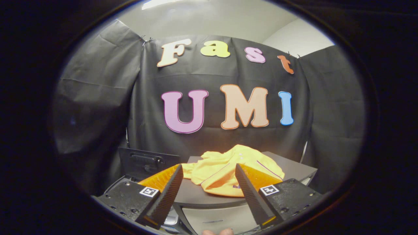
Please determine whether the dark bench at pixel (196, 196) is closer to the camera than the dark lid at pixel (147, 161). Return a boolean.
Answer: True
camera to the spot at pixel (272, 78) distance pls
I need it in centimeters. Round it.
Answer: 63 cm
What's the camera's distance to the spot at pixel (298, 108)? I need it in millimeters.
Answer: 649 mm
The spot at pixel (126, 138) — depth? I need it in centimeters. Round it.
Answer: 55 cm
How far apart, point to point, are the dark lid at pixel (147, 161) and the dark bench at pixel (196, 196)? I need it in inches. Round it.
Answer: 14 in
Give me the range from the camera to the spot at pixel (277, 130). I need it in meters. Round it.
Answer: 0.64 m
